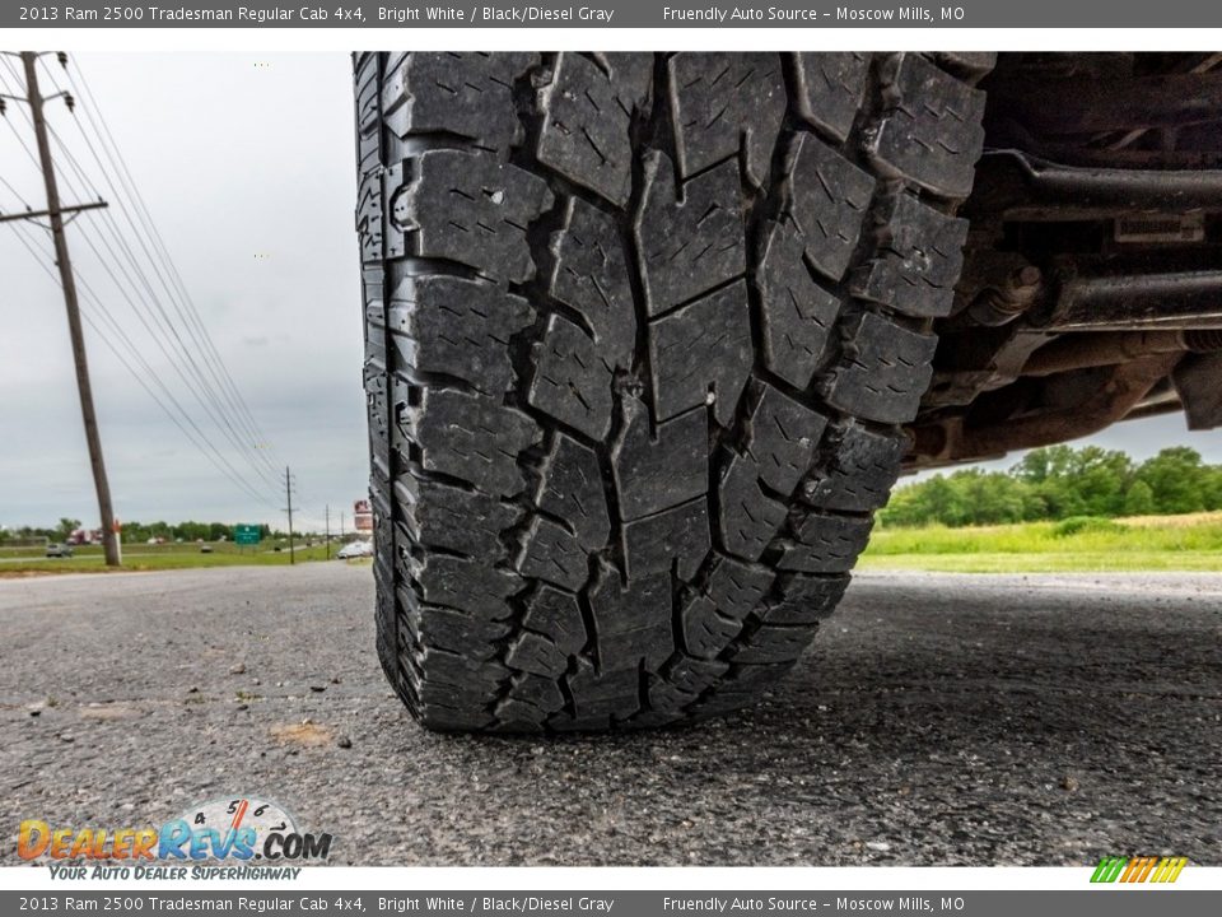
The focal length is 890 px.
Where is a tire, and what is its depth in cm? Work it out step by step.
Pixel: (640, 359)
Edges: (483, 726), (773, 59)
Size in the image = √((773 − 483)² + (726 − 59)²) = 727 px
Actual size ≈ 33.0 cm
Distance from the camera = focal length × actual size / size in the image = 890 × 33.0 / 727 = 40.4 cm
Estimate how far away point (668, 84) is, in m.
0.374
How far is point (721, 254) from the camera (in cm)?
38.7
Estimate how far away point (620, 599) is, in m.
0.433
